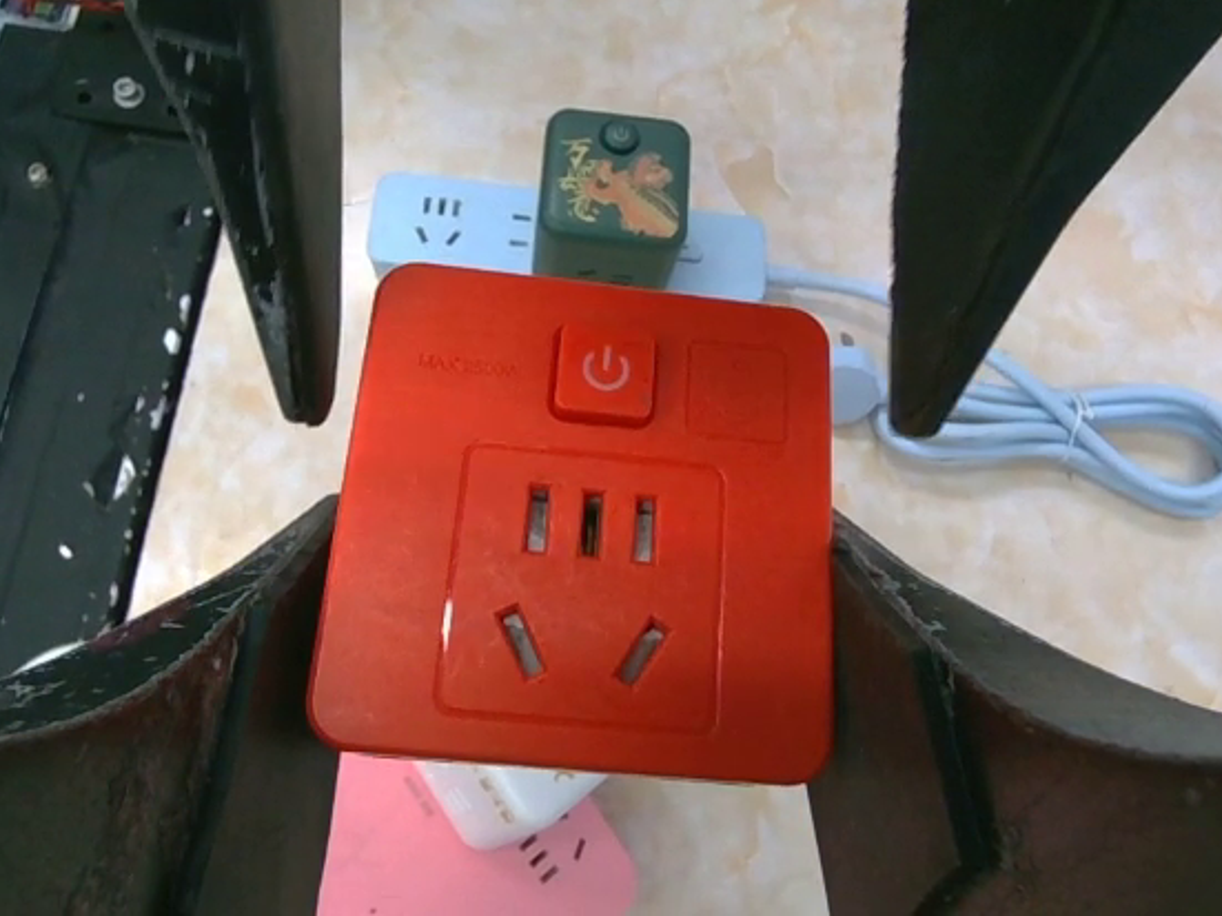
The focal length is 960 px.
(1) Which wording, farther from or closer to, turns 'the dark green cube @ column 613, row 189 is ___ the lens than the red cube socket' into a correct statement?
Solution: farther from
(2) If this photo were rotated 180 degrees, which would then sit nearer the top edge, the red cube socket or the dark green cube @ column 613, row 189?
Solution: the red cube socket
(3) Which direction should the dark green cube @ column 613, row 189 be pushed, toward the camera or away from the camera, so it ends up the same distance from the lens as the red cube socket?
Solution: toward the camera
